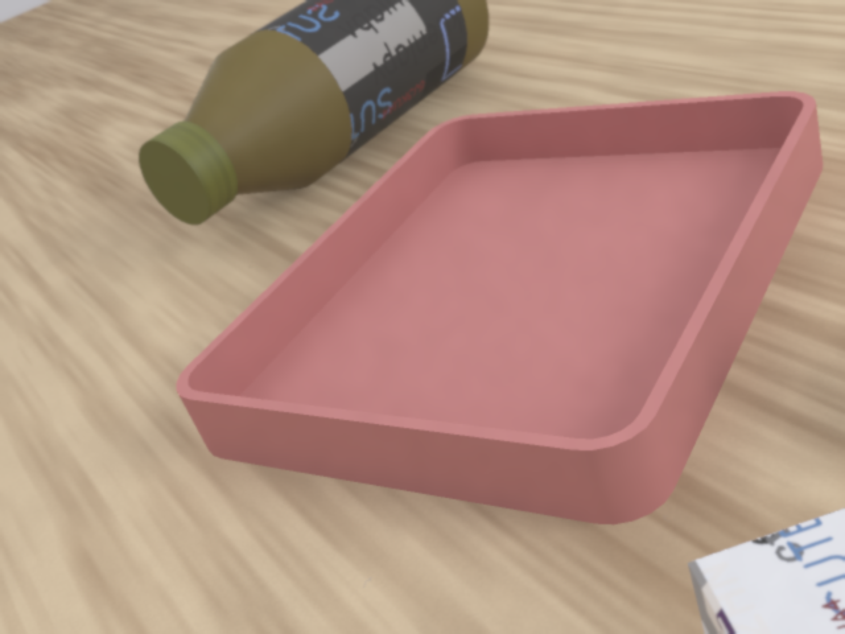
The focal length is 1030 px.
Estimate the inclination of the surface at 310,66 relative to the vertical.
34 degrees
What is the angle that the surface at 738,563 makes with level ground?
0 degrees
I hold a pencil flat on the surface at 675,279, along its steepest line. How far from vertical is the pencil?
90 degrees
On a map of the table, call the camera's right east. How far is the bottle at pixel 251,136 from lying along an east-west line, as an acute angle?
52 degrees
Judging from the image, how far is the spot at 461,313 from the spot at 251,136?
11 centimetres
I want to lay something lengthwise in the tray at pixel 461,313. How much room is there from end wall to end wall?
13 centimetres
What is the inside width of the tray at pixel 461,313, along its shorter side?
11 centimetres
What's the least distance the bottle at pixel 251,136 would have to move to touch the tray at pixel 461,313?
4 centimetres
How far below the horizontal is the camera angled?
30 degrees
